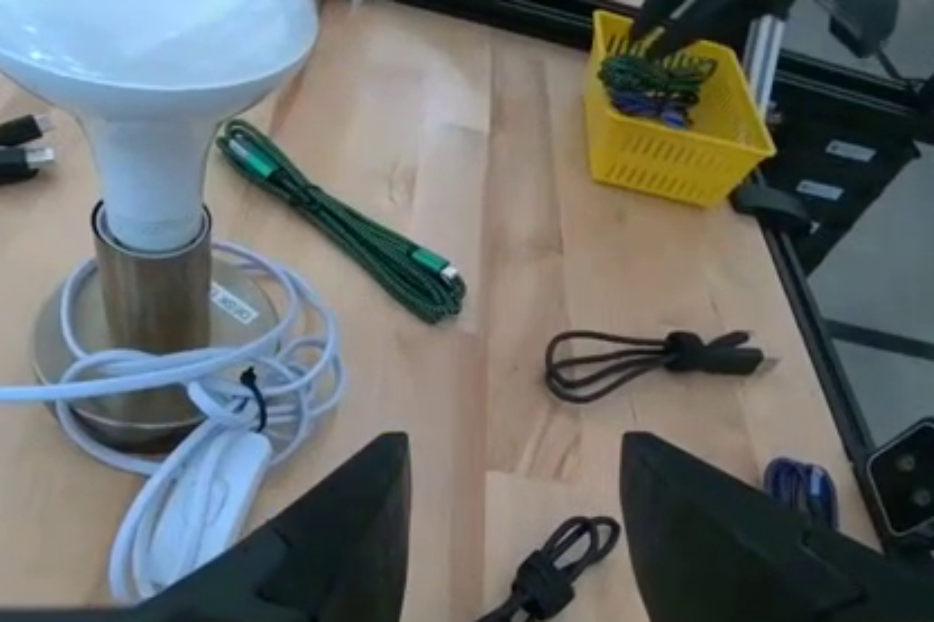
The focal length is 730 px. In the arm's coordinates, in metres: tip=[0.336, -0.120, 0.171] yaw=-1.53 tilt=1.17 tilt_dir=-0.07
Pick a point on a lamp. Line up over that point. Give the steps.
Lamp: at (147, 25)
Where the gripper would land: below the image
Gap right in the image ≈ -0.091 m
Gap up in the image ≈ 0.121 m
Image right, in the arm's axes = (cos(yaw), sin(yaw)) = (cos(-1.53), sin(-1.53)) = (0.041, -0.999)
Image up, in the arm's axes = (-sin(yaw), cos(yaw)) = (0.999, 0.041)
Move = gap right × image right + gap up × image up = -0.091 × (0.041, -0.999) + 0.121 × (0.999, 0.041) = (0.117, 0.096) m
Target = tip + move = (0.336, -0.120) + (0.117, 0.096) = (0.453, -0.024) m
Distance to move = √(0.117² + 0.096²) = 0.151 m
Lined up to begin with (within 0.02 m)? 0.151 ≥ 0.02, so no
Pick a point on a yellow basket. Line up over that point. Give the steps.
Yellow basket: at (681, 165)
Where the gripper would land: below the image
Gap right in the image ≈ 0.170 m
Gap up in the image ≈ 0.354 m
Image right, in the arm's axes = (cos(yaw), sin(yaw)) = (cos(-1.53), sin(-1.53)) = (0.041, -0.999)
Image up, in the arm's axes = (-sin(yaw), cos(yaw)) = (0.999, 0.041)
Move = gap right × image right + gap up × image up = 0.170 × (0.041, -0.999) + 0.354 × (0.999, 0.041) = (0.361, -0.155) m
Target = tip + move = (0.336, -0.120) + (0.361, -0.155) = (0.697, -0.275) m
Distance to move = √(0.361² + (-0.155)²) = 0.393 m
Lined up to begin with (within 0.02 m)? 0.393 ≥ 0.02, so no
